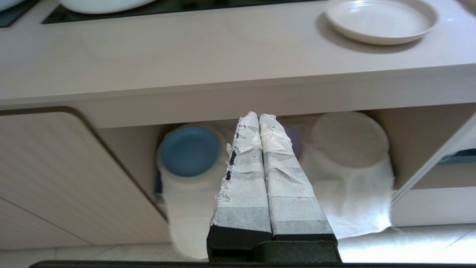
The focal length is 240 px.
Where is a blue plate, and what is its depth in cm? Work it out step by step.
Pixel: (189, 153)
Opposite edges: (162, 162), (219, 140)
Size in the image = sqrt((219 - 162)**2 + (162 - 140)**2) = 61 px
Actual size ~ 20.2 cm
Distance from the camera = focal length * actual size / size in the image = 240 * 20.2 / 61 = 79.5 cm
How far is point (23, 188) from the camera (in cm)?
65.3
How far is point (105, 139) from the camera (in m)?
0.530
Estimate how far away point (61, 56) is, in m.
0.489
